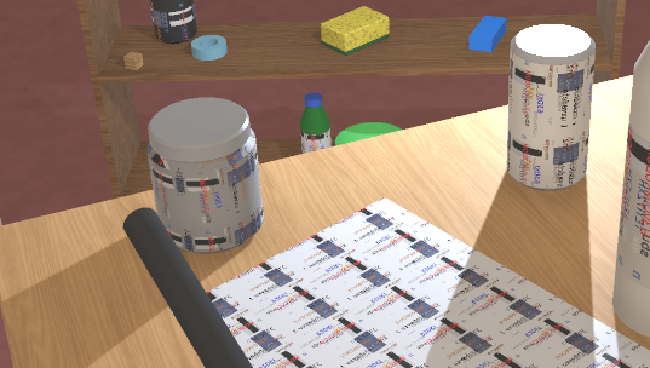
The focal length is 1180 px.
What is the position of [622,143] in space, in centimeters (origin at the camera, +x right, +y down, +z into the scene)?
(25.8, -3.5, 101.4)

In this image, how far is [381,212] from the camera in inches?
37.27

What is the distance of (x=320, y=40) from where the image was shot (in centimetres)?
200.7

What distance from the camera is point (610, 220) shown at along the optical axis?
0.92 metres

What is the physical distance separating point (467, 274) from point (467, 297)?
2.7cm

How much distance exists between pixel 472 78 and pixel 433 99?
14.4 centimetres

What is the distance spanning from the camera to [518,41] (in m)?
0.92

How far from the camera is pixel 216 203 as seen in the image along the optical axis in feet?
2.90

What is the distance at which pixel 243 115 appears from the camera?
89.3 cm

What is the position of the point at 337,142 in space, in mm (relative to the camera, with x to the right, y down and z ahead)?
(22, -75, 2114)

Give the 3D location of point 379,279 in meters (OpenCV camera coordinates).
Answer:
(0.040, 0.070, 0.874)

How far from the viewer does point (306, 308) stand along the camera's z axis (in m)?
0.85

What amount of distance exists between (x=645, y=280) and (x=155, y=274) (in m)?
0.33

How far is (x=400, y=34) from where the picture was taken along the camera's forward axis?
6.593 feet

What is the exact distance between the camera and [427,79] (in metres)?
2.90
